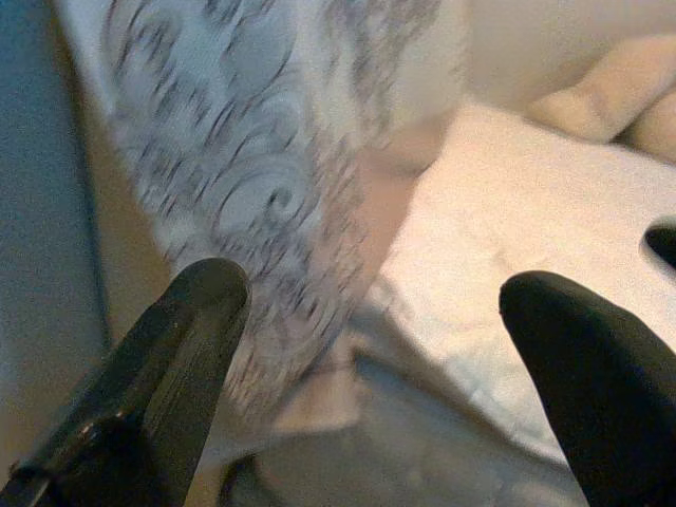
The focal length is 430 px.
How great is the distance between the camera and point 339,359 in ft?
1.259

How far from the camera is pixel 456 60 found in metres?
0.830

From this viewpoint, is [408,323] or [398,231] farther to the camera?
[398,231]

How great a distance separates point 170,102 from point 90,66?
3.9 centimetres

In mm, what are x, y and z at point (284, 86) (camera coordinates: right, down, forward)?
(-34, -102, 258)

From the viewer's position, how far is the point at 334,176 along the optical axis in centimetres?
37.1

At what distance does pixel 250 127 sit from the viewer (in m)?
0.253

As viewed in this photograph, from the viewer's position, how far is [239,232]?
10.40 inches

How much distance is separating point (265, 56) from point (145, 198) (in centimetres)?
10.5

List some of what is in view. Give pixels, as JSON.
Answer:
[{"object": "pale rounded cushion", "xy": [596, 100]}]

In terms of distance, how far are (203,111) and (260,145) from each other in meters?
0.039

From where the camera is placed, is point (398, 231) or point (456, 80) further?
point (456, 80)

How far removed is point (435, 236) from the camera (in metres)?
0.510

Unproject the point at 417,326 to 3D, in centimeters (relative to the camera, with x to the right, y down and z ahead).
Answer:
(6.6, 6.2, 37.7)

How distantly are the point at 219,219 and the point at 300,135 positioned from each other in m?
0.074

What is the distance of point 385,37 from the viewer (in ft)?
1.471

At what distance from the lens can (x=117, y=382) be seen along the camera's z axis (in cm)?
6.0

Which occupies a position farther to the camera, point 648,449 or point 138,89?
point 138,89
